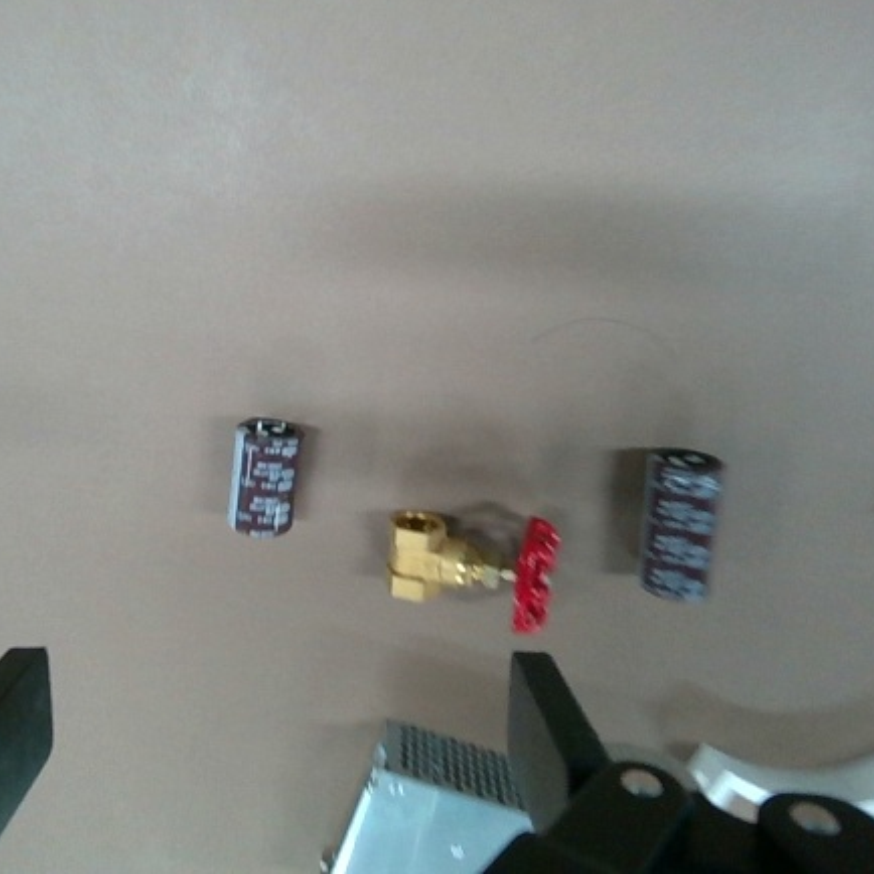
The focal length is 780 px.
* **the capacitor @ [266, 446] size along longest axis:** 5 cm
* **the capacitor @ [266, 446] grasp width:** 3 cm
